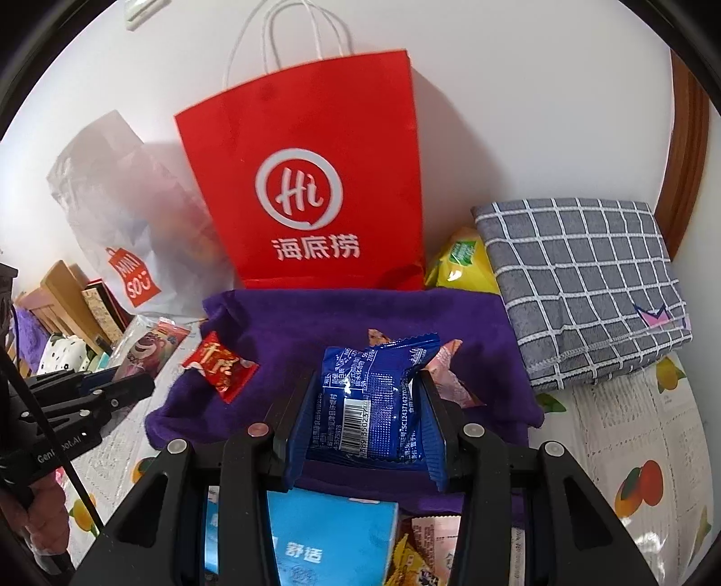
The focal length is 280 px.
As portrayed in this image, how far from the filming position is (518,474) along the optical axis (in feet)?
0.201

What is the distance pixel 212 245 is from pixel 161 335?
185mm

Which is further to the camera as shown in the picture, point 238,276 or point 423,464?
point 238,276

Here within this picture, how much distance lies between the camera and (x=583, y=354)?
206 millimetres

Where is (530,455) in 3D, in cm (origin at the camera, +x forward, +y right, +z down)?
(6.6, 5.1, 4.6)

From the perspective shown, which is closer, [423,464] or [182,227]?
[423,464]

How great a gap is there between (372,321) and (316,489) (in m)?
0.191

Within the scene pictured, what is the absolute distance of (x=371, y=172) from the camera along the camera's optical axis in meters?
0.219

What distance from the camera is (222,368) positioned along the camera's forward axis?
259 mm

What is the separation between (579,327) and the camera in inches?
8.86

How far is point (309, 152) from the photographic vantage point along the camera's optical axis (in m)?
0.208

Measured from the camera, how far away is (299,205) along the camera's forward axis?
0.808ft

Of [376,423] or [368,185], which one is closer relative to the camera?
[376,423]

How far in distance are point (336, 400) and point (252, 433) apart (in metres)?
0.038

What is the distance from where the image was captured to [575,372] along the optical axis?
0.199 meters

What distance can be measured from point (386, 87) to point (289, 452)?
236 mm

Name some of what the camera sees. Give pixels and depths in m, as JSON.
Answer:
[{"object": "red paper bag", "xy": [310, 194], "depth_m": 0.236}, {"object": "blue packet", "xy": [372, 401], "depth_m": 0.100}]

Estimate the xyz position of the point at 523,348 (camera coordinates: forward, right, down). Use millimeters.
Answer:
(228, 146, 38)
